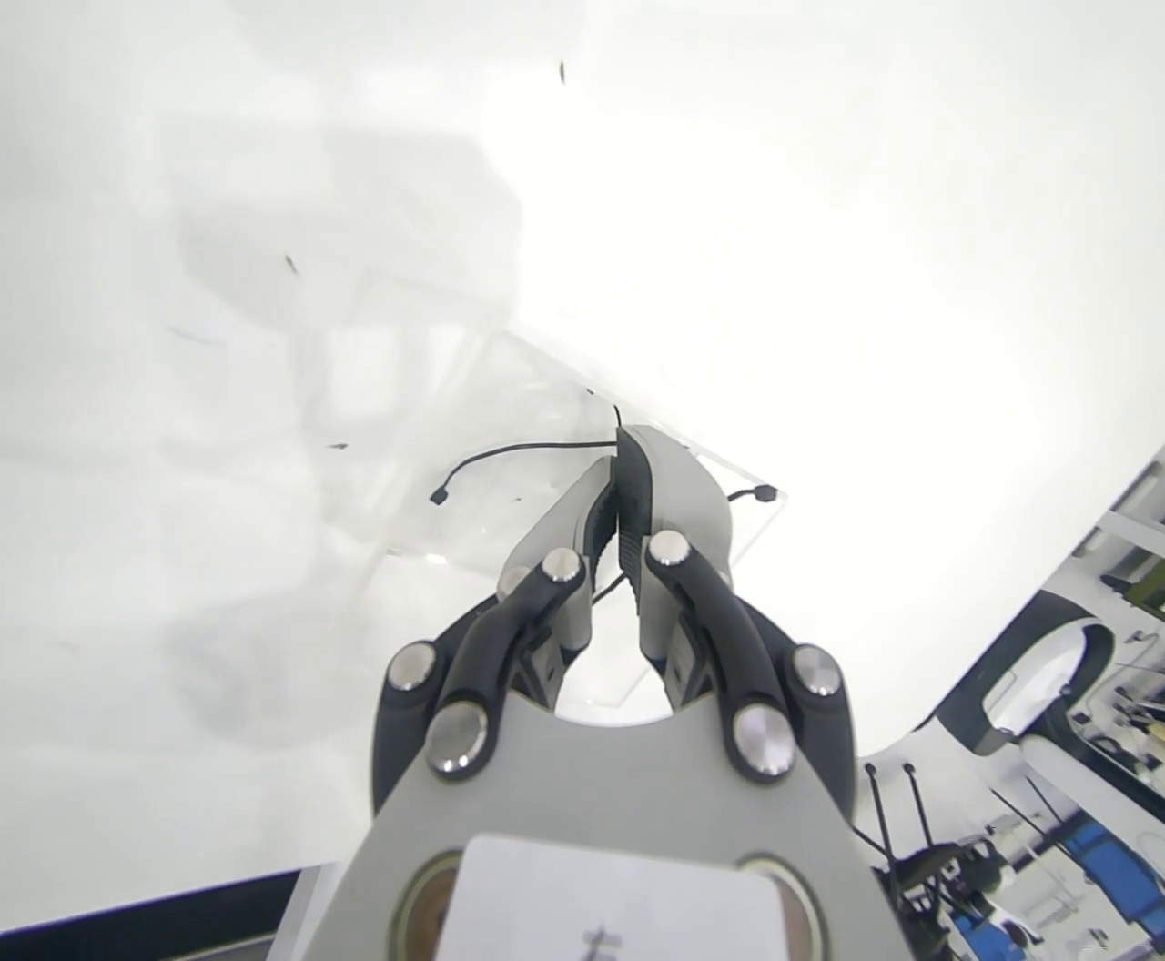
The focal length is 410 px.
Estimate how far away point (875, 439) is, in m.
0.180
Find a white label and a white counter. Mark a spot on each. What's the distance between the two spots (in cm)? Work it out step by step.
White label: pixel (620, 898), depth ~ 4.8 cm
White counter: pixel (227, 592), depth ~ 12.4 cm
Gap in the image plane ~ 12.0 cm
Depth gap = 12.4 - 4.8 = 7.6 cm
Distance = sqrt(gap in the image plane**2 + depth gap**2) = sqrt(12.0**2 + 7.6**2) = 14.2 cm
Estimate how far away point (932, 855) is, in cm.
218.5
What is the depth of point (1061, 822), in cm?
261.8
